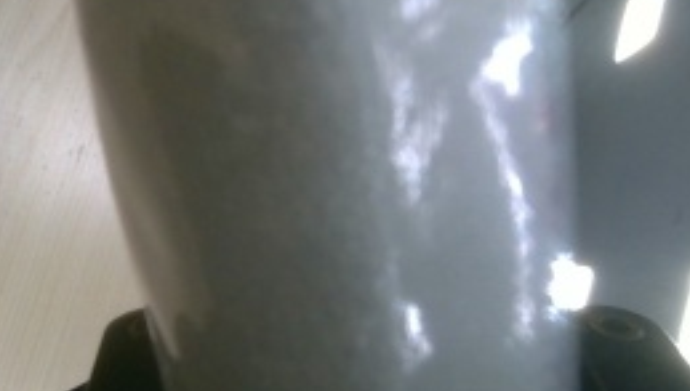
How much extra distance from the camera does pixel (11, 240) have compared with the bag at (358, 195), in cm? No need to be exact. Around 23 centimetres.
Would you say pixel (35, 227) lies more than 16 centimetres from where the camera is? Yes.
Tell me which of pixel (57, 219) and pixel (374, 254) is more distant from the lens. Pixel (57, 219).
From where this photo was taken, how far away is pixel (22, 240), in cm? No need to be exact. Around 30 centimetres.
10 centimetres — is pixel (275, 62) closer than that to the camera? Yes.
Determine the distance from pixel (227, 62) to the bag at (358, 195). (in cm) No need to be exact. Around 2 centimetres.
